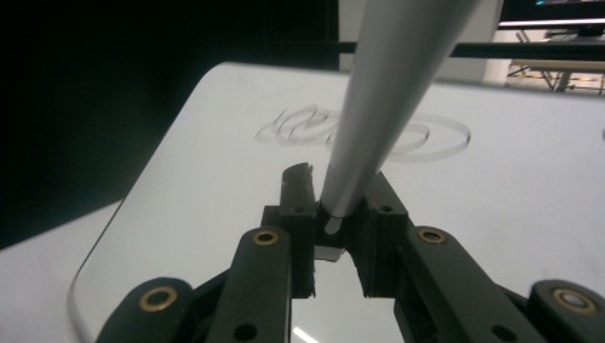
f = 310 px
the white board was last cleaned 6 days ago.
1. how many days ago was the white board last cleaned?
it was last cleaned 6 days ago.
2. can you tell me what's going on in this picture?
a black robot gripper is holding a pale marker-like stick over a white board that has some looping grey marks on it.
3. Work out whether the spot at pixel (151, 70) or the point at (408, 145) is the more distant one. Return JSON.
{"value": "spot at pixel (151, 70)"}
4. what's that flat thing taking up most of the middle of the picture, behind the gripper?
it's a white board with rounded corners.
